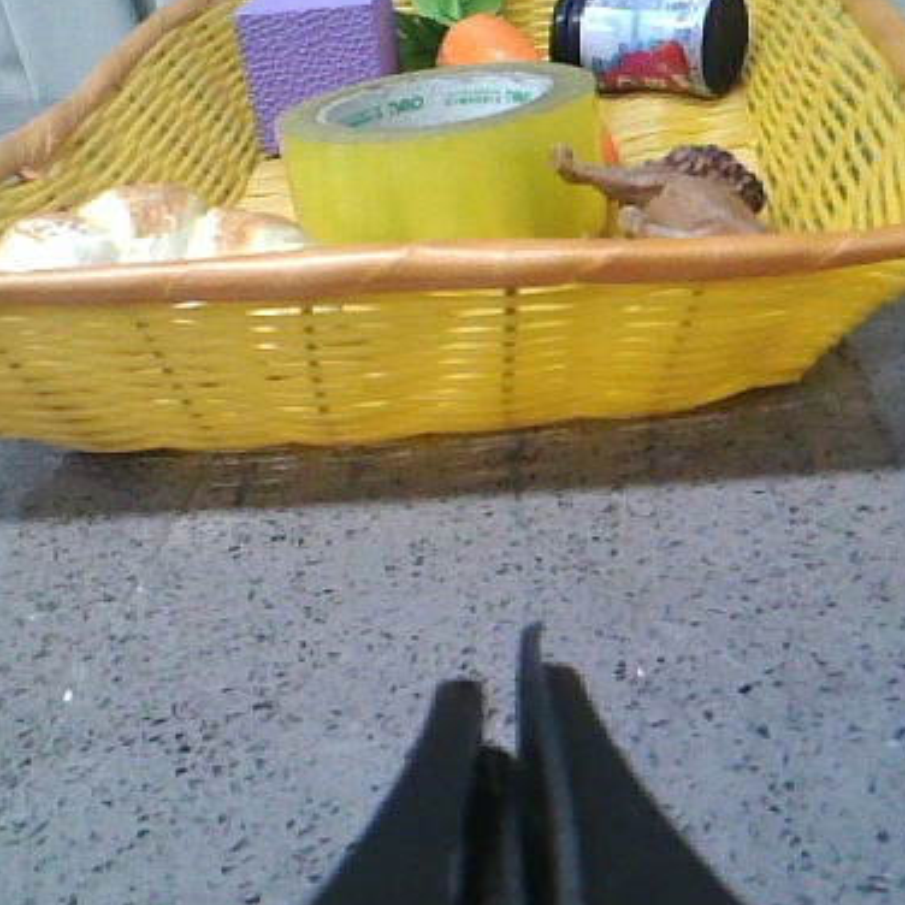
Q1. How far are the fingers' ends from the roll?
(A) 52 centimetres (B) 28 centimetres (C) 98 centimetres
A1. B

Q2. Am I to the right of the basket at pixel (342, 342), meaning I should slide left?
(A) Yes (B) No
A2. A

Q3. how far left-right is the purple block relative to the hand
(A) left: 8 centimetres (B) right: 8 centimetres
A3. A

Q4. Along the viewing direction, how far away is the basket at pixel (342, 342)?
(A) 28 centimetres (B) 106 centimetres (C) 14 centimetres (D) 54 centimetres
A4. A

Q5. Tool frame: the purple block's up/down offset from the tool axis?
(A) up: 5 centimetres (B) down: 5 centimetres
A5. A

